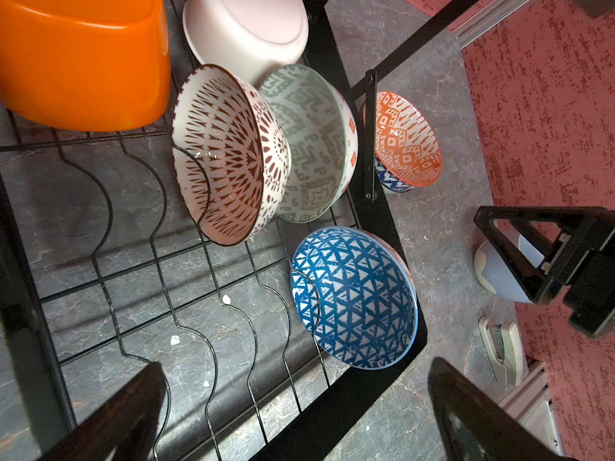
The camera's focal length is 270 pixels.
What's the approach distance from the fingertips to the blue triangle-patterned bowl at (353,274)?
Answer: 13.6 centimeters.
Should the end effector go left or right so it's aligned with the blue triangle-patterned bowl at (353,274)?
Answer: Right.
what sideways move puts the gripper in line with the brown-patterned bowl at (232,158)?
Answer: 5.3 centimeters left.
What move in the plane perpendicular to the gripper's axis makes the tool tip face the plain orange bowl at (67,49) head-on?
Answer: 11.2 centimeters left, 10.1 centimeters up.
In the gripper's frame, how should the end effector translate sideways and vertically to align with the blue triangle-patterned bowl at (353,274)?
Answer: 5.5 centimeters right, 6.2 centimeters down.
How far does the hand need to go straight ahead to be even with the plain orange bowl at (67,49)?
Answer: 9.4 centimeters.
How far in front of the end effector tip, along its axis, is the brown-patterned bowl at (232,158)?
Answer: 17.2 centimeters.
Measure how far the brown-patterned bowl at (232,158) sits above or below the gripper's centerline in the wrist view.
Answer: 3.0 centimeters up.
